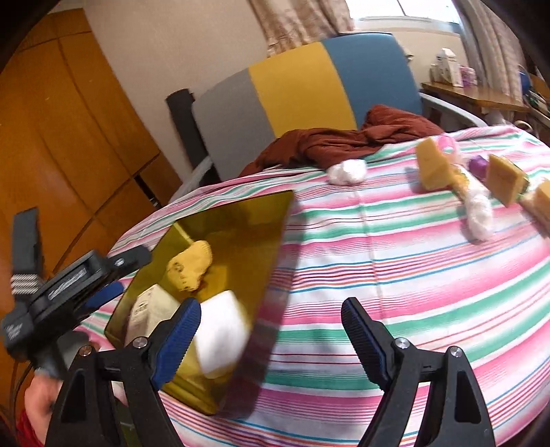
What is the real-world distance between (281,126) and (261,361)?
3.091 feet

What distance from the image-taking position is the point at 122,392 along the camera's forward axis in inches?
8.12

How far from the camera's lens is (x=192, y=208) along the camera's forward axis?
55.8cm

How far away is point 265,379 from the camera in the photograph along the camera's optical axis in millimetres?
167

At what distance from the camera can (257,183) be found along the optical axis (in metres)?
0.479

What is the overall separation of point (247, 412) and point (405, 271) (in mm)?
203

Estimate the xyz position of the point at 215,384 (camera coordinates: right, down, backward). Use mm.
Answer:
(-56, 149, -176)

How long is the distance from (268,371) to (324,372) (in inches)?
2.11

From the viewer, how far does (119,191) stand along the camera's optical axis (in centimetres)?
95.6

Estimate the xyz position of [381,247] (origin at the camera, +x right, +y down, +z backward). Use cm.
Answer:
(12.8, 0.8, -21.9)

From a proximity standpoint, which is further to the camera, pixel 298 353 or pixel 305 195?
pixel 305 195

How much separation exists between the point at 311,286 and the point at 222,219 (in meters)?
0.210

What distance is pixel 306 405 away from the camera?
5.28 inches

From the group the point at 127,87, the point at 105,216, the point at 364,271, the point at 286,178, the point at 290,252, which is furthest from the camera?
the point at 127,87

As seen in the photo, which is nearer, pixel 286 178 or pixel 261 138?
pixel 286 178

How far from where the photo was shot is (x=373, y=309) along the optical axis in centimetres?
17.2

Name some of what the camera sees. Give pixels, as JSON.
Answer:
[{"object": "red sleeve", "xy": [26, 428]}]

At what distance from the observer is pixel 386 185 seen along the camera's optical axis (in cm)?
29.4
